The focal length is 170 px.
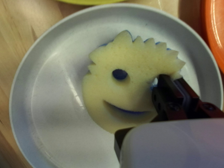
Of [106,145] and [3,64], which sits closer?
[3,64]

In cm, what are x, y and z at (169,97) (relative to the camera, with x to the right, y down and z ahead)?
(4.4, 1.0, 13.0)

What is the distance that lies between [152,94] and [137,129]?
0.080 meters

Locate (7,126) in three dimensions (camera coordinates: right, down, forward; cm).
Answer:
(-14.1, 5.6, 21.3)

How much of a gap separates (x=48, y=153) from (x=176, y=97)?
0.632 feet

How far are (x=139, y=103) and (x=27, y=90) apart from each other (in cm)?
13.1

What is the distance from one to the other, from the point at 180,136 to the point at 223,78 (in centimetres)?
18.5

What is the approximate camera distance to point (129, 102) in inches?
6.36

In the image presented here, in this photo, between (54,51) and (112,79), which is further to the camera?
(54,51)

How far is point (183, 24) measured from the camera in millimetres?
168

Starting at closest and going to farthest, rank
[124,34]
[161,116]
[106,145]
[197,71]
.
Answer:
1. [161,116]
2. [124,34]
3. [197,71]
4. [106,145]

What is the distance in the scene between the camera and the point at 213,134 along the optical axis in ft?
0.241

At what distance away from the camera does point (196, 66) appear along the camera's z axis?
203 mm

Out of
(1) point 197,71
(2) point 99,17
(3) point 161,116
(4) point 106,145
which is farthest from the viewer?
(4) point 106,145

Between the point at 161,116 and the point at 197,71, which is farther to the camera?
the point at 197,71

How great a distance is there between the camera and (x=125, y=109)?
16.5 cm

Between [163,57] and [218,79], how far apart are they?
9.3cm

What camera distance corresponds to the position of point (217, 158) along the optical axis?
6.3cm

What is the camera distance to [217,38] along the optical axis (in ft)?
0.648

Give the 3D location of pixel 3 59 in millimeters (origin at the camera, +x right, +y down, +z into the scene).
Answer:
(-128, -28, 187)

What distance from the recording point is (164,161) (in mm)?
63

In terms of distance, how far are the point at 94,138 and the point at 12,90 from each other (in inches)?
4.79

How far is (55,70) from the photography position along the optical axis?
194 millimetres
